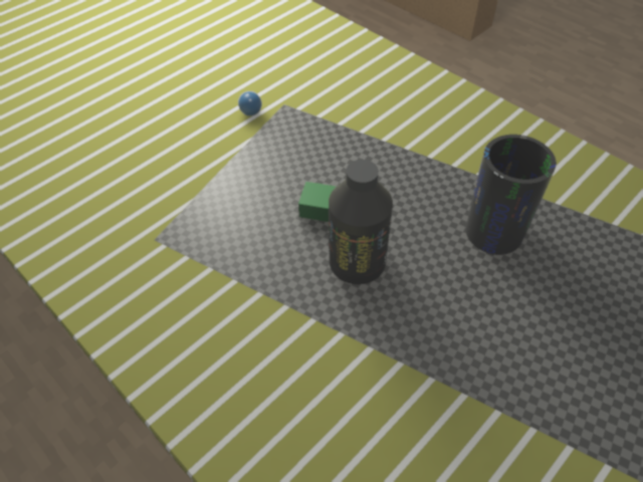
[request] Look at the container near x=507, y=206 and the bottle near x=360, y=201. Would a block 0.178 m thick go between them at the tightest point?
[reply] nope
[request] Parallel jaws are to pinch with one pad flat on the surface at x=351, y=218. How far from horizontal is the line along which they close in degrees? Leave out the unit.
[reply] 34
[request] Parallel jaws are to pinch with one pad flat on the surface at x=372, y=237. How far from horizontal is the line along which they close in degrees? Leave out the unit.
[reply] 0
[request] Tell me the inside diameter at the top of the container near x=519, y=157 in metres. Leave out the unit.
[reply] 0.061
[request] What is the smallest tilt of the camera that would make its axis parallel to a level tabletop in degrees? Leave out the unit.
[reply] 52
